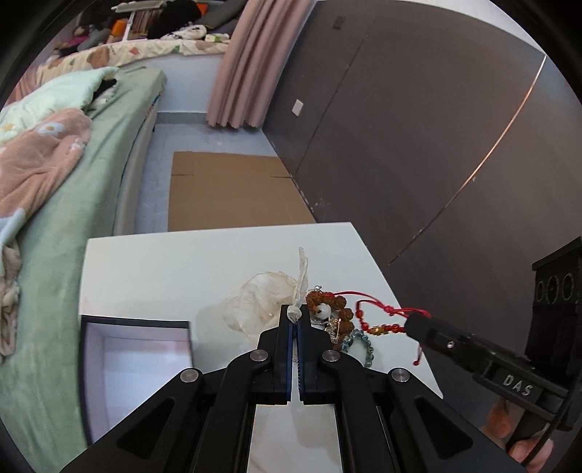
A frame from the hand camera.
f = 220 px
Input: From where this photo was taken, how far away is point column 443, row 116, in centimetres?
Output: 46.8 centimetres.
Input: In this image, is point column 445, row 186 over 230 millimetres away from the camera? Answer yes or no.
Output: Yes.
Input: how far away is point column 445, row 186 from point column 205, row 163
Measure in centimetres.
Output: 112.1 centimetres.
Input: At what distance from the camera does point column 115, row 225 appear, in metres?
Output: 0.403 metres.
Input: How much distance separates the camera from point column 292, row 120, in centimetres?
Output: 118.7 centimetres.
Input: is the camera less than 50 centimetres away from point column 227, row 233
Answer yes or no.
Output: Yes.
